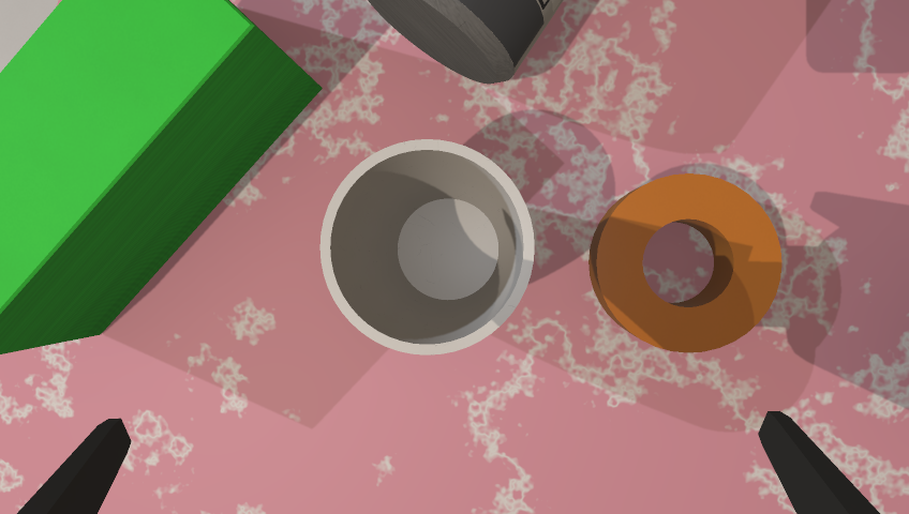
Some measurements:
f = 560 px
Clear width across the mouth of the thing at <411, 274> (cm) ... 6
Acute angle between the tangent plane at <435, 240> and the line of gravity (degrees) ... 90
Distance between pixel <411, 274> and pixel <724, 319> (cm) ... 12
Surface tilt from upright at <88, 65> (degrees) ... 90
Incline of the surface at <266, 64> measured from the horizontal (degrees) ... 90
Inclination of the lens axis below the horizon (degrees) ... 85
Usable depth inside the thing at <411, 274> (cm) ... 6
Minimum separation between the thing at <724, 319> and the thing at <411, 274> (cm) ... 3
